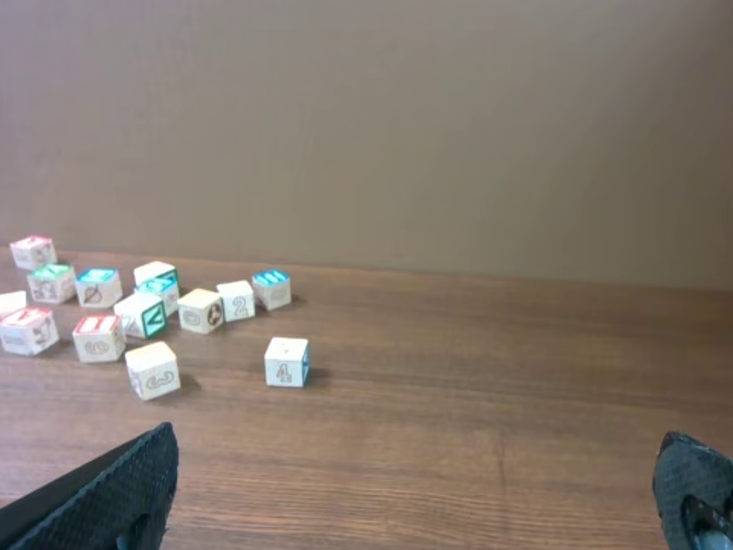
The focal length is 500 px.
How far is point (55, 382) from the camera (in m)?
0.394
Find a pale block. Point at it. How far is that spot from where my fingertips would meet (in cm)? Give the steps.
Where the fingertips would meet: pixel (415, 455), depth: about 9.5 cm
Pale block: pixel (96, 335), depth: about 41.4 cm
Forward = object depth - fingertip depth = 41.4 - 9.5 = 31.9 cm
Right of the fingertips: about -26.9 cm
Down from the fingertips: about 1.7 cm
Distance = sqrt(forward^2 + right^2 + down^2) = sqrt(31.9^2 + (-26.9)^2 + 1.7^2) = 41.8 cm
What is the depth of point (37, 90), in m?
0.555
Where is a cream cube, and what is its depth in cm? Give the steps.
Position in the image: (151, 361)
Edge pixels: (145, 346), (161, 395)
Size in the image = sqrt((161 - 145)^2 + (395 - 346)^2) = 52 px
Physical size: about 4.1 cm
Distance from the camera = focal length * physical size / size in the image = 500 * 4.1 / 52 = 39.4 cm
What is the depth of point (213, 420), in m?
0.368
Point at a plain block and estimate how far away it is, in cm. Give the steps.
Position in the image: (26, 326)
Edge pixels: (20, 308), (35, 353)
Size in the image = sqrt((35 - 20)^2 + (353 - 308)^2) = 47 px
Physical size: about 4.2 cm
Distance from the camera = focal length * physical size / size in the image = 500 * 4.2 / 47 = 44.7 cm
